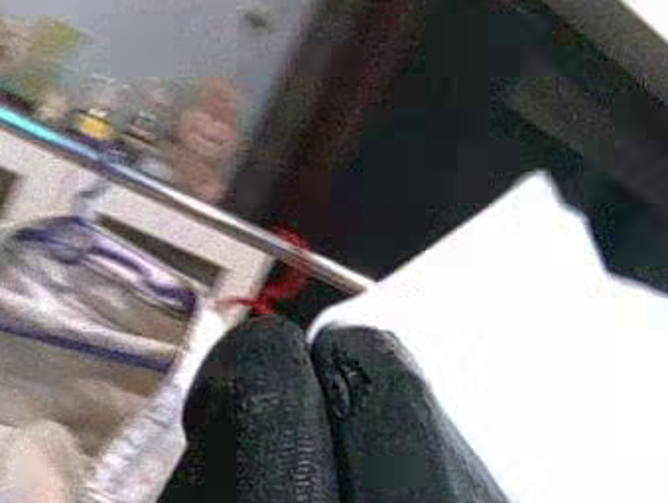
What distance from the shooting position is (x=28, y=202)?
1012 millimetres

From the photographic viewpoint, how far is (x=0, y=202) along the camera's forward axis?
101.1cm

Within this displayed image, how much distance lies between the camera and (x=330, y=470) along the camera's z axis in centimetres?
6.6

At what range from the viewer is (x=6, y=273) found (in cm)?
64.5

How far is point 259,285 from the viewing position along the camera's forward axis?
1.201 metres

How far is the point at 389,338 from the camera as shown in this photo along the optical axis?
8.3 centimetres

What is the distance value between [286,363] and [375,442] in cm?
1.2

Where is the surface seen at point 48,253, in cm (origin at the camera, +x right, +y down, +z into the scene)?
(-23.7, 0.1, 64.5)

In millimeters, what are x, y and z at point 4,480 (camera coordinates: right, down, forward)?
(-262, 182, 607)

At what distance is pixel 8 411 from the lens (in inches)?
25.69

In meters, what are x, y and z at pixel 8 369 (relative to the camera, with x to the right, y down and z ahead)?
(-0.276, 0.100, 0.652)

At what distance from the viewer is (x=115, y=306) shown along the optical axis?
0.650 metres

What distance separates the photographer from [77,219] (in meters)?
0.644
